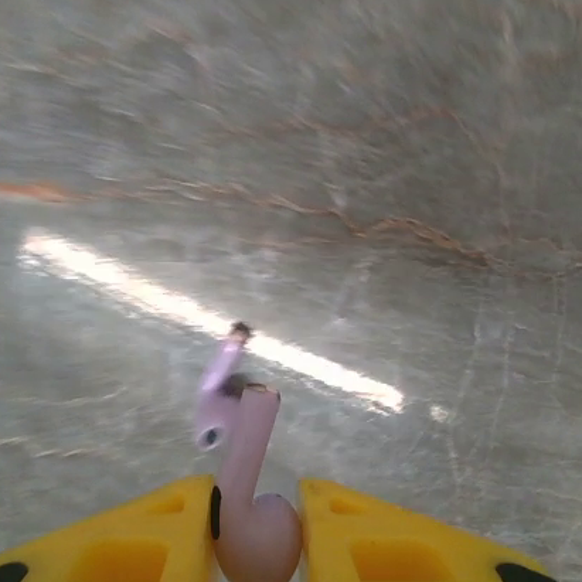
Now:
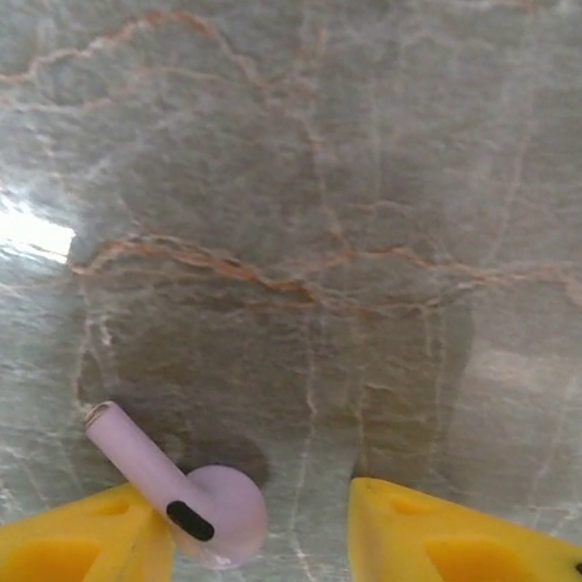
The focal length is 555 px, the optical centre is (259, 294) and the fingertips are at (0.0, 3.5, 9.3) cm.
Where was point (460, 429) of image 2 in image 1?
[573, 365]
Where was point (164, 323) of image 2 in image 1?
[399, 270]
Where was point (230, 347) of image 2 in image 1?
[434, 290]
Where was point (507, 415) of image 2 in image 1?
out of view
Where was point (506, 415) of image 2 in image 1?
out of view
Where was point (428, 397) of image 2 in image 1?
[552, 339]
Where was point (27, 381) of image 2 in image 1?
[310, 299]
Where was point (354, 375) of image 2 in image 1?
[507, 317]
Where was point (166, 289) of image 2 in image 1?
[405, 250]
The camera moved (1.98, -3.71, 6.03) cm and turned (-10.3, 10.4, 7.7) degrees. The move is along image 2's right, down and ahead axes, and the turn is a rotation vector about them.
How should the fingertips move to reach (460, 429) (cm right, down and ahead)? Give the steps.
Match in image 1: (573, 365)
Lens distortion: small
Without the rotation = (573, 365) rotated by (10.3, -10.4, -7.7) degrees = (451, 230)
Shift in y = 230 - 429 = -199 px
Pixels from centre = 230 - 294 = -64 px
Depth = (focal length × move down - pixels from centre × move ahead) / shift = (555 × (-3.71) - (-64) × 6.03) / (-199) = (-2059.05 - (-385.92)) / (-199) = -1673.13 / (-199) = 8.4 cm
Right of the camera = (x - centre x) × depth / focal length = (460 - 259) × 8.4 / 555 = 3.0 cm
Down from the camera = (y - centre y) × depth / focal length = (429 - 294) × 8.4 / 555 = 2.0 cm
From the fingertips = (right, down, depth) - fingertips = (3.0, 2.0, 8.4) - (0.0, 3.5, 9.3) = (3.0, -1.5, -0.9) cm
Between the fingers? maybe
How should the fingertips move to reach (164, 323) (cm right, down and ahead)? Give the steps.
Match in image 1: (399, 270)
Lens distortion: small
Without the rotation = (399, 270) rotated by (10.3, -10.4, -7.7) degrees = (287, 158)
Shift in y = 158 - 323 = -165 px
Pixels from centre = 158 - 294 = -136 px
Depth = (focal length × move down - pixels from centre × move ahead) / shift = (555 × (-3.71) - (-136) × 6.03) / (-165) = (-2059.05 - (-820.08)) / (-165) = -1238.97 / (-165) = 7.5 cm
Right of the camera = (x - centre x) × depth / focal length = (164 - 259) × 7.5 / 555 = -1.3 cm
Down from the camera = (y - centre y) × depth / focal length = (323 - 294) × 7.5 / 555 = 0.4 cm
From the fingertips = (right, down, depth) - fingertips = (-1.3, 0.4, 7.5) - (0.0, 3.5, 9.3) = (-1.3, -3.1, -1.8) cm
Between the fingers? no
